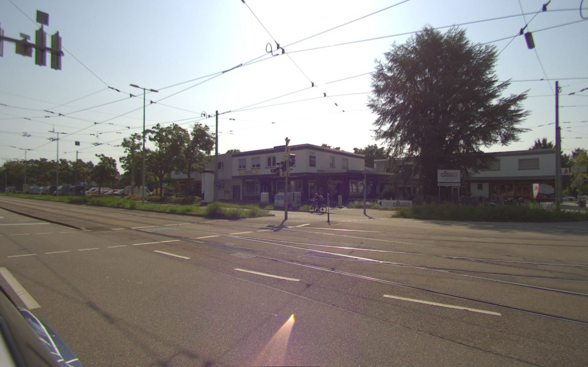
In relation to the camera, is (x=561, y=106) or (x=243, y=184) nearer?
(x=561, y=106)

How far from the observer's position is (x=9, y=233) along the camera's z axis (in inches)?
425

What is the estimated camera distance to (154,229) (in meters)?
12.8

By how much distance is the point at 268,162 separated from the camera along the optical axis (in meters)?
40.9

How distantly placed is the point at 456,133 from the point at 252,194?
88.7 ft

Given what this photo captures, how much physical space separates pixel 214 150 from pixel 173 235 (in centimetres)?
3303

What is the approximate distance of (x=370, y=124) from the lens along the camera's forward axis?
3458cm

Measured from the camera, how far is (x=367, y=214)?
2386 cm

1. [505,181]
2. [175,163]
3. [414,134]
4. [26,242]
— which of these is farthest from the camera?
[505,181]

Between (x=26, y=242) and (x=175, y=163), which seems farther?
(x=175, y=163)

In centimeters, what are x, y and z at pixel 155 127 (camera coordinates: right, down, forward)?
(-2014, -802, 4583)

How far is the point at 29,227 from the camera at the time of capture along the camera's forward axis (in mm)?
13284

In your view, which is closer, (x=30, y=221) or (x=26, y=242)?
(x=26, y=242)

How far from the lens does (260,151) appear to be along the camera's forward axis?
132 ft

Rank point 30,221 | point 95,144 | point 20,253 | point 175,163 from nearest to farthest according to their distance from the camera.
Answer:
point 20,253 → point 30,221 → point 95,144 → point 175,163

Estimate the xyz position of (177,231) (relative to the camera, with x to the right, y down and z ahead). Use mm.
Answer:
(-4521, 1902, 12315)

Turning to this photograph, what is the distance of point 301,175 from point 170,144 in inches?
903

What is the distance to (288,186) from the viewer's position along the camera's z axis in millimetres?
39962

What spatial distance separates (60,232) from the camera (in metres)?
11.4

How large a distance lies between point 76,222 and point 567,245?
19982 millimetres

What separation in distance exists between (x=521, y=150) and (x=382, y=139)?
20.0 meters

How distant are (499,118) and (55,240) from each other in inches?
1413

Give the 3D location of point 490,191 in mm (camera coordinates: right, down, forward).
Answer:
(28529, 1235, 43309)
